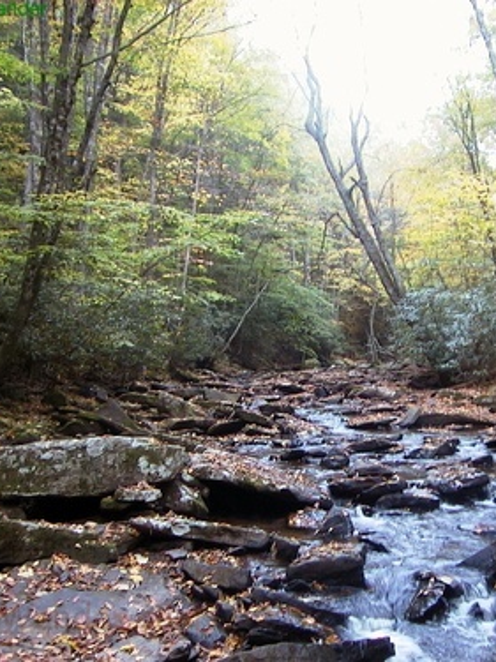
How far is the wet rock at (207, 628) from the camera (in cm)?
425.0
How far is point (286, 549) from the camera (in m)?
5.79
